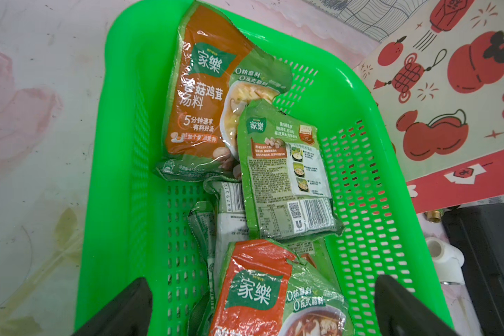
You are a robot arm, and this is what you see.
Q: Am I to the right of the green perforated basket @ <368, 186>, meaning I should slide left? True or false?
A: false
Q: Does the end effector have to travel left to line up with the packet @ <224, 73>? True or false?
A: true
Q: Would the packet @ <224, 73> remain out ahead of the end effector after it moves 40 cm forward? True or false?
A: false
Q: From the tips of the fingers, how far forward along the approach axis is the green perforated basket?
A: 15.4 cm
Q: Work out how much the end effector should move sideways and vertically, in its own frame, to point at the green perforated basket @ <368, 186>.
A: right 11.6 cm and down 5.5 cm
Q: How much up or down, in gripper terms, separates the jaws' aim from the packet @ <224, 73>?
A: up 5.3 cm
